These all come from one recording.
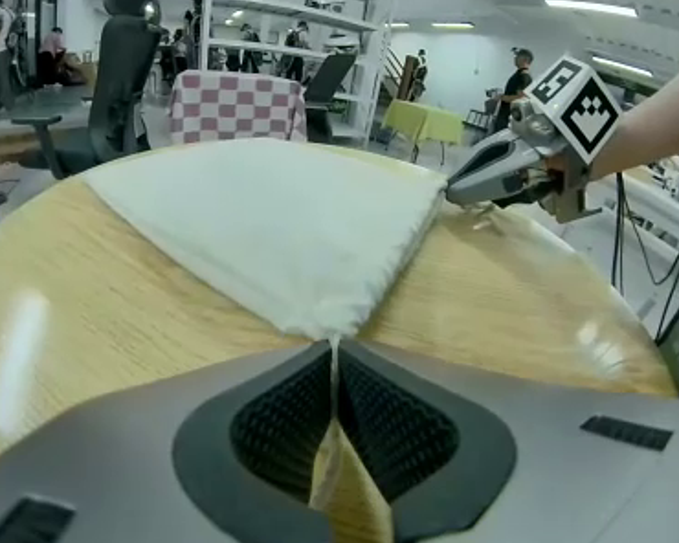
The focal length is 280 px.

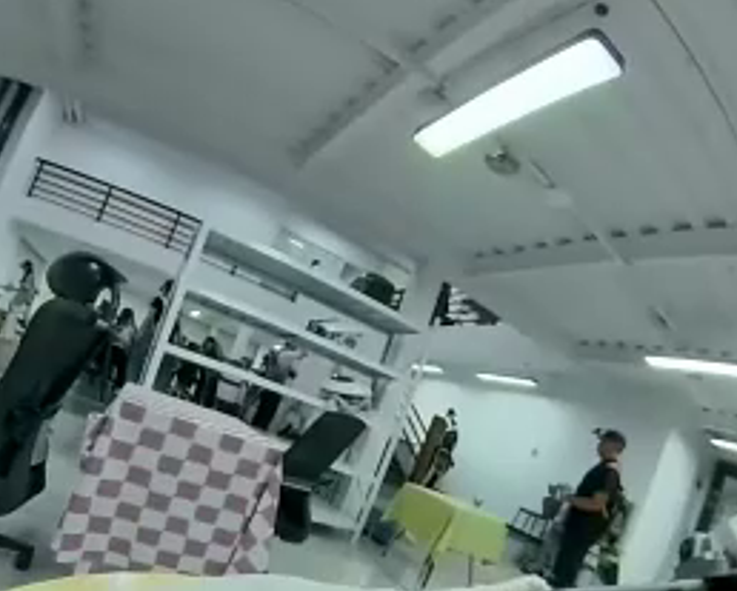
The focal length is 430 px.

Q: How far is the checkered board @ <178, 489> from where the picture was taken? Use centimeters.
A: 122.8
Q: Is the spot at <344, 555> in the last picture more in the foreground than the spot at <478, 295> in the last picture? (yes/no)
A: yes
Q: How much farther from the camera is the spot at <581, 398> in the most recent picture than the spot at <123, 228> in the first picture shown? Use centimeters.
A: 525.1
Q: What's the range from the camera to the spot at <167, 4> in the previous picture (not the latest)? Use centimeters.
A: 430.7
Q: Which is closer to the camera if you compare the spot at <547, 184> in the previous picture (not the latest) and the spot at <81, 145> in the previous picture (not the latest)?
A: spot at <547, 184> in the previous picture (not the latest)
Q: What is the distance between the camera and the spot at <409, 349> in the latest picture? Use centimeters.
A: 386.6
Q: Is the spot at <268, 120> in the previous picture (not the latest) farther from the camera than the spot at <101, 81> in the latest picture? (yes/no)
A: no
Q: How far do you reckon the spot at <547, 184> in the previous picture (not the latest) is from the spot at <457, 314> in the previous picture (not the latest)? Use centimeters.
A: 19.8
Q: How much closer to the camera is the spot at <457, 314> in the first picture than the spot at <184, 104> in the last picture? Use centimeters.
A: 319.0
